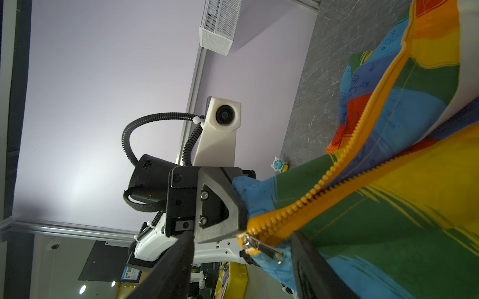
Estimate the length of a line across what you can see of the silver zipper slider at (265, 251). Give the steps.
True span ≈ 2.5 cm
Opposite edges: (242, 239), (283, 261)
Span in pixels = sqrt((283 - 242)^2 + (261 - 239)^2) = 47 px
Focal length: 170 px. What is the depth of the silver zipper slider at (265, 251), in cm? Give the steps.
Distance = focal length * true span / span in pixels = 170 * 2.5 / 47 = 9.0 cm
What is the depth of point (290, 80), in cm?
68.4
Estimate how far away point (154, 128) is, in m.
0.636
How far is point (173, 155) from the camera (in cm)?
66.0
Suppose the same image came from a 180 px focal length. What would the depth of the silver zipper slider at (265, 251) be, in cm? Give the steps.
Distance = focal length * true span / span in pixels = 180 * 2.5 / 47 = 9.6 cm
